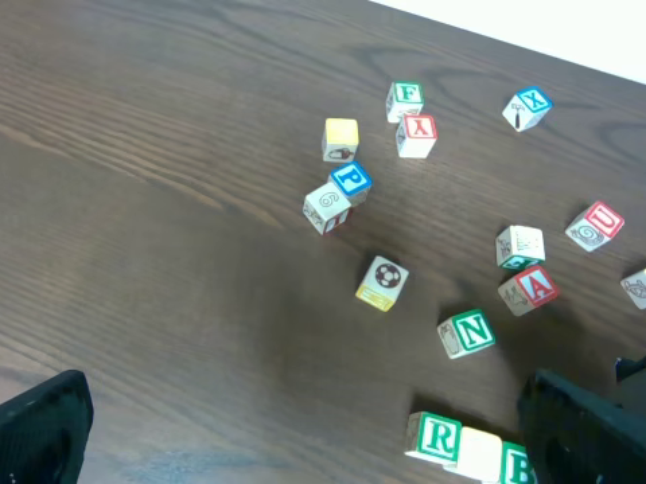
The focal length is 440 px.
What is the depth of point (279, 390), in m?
0.340
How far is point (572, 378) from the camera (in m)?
0.364
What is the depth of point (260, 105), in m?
0.462
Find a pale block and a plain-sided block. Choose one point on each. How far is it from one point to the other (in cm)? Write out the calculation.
Pale block: at (464, 330), depth ≈ 34.3 cm
Plain-sided block: at (384, 281), depth ≈ 35.4 cm
Gap across the image ≈ 7.2 cm
Depth gap = 35.4 − 34.3 = 1.1 cm
Distance = √(gap across the image² + depth gap²) = √(7.2² + 1.1²) = 7.3 cm
